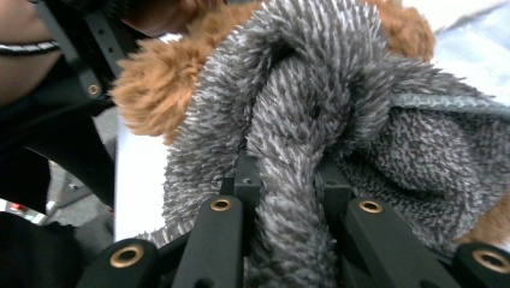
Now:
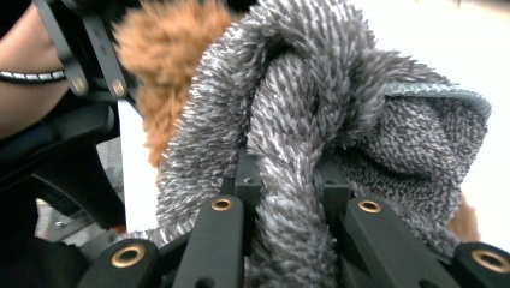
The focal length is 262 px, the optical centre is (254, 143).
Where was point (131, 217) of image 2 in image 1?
[123, 212]
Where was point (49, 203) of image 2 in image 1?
[62, 166]
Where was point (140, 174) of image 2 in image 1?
[135, 159]
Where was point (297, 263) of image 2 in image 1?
moved
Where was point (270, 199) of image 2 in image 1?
moved
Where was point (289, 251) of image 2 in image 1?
moved
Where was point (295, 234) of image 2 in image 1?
moved
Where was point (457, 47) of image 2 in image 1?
out of view
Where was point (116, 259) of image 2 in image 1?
on the gripper
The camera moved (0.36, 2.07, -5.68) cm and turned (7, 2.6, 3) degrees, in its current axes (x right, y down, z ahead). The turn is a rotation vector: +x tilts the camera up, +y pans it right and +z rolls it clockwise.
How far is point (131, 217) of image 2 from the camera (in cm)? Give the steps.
In image 1: (123, 212)
Lens distortion: small
With the camera's turn undone = (123, 212) rotated by (-7, -2.6, -3) degrees = (107, 257)
Disparity in y = 257 - 217 = 40 px
Pixels from centre = 257 - 143 = 114 px
Depth = (focal length * move down - pixels from centre * move ahead) / disparity = (262 * 2.07 - 114 * (-5.68)) / 40 = (542.34 - (-647.52)) / 40 = 1189.86 / 40 = 29.7 cm
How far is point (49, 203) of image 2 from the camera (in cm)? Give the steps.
In image 1: (62, 166)
Lens distortion: small
With the camera's turn undone = (62, 166) rotated by (-7, -2.6, -3) degrees = (41, 211)
Disparity in x = 41 - 49 = -8 px, too small to triangulate
Depth by eye ~ 123.5 cm
